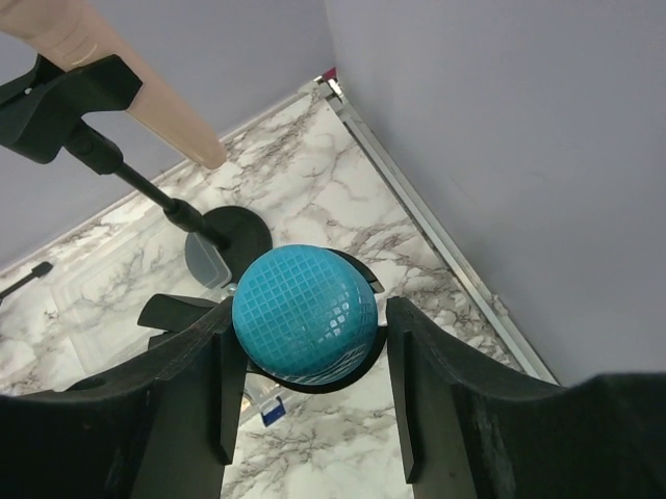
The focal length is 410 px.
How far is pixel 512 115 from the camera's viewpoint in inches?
11.24

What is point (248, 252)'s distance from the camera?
492mm

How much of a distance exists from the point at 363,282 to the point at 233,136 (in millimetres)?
493

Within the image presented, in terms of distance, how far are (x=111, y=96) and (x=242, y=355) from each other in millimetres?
182

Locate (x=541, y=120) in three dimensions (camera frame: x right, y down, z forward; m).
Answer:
(0.133, -0.085, 0.261)

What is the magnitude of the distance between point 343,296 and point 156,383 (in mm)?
52

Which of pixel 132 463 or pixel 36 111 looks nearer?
pixel 132 463

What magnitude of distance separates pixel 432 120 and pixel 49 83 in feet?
1.021

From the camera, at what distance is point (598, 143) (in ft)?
0.755

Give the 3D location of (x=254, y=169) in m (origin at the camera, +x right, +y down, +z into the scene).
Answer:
(-0.108, -0.108, 0.541)

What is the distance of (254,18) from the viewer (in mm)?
433

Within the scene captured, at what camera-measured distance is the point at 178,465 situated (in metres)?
0.080

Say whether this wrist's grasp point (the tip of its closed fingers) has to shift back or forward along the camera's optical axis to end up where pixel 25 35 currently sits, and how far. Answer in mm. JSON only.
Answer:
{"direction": "forward", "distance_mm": 36}

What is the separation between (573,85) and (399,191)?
11.82 inches

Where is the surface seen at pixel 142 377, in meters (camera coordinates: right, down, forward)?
(-0.036, 0.024, 0.076)

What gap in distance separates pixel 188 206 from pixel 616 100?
0.334 metres

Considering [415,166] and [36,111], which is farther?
[415,166]

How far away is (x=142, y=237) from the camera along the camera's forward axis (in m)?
0.533

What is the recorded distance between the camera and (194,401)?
3.48 inches

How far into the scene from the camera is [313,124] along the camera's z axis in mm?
549

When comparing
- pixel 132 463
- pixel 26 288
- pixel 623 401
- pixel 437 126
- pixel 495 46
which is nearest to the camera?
pixel 623 401

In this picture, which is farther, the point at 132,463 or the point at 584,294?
the point at 584,294

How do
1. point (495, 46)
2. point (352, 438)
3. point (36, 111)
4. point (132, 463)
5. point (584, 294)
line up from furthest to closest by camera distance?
point (352, 438)
point (584, 294)
point (495, 46)
point (36, 111)
point (132, 463)

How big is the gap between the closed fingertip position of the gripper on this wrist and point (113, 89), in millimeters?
179

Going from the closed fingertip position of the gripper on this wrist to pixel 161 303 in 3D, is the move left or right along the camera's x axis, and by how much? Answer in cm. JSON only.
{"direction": "left", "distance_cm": 6.5}

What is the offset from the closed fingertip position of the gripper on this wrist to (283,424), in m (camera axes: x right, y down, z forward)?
(-0.053, 0.176, 0.311)

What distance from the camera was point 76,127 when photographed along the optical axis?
24.1 cm
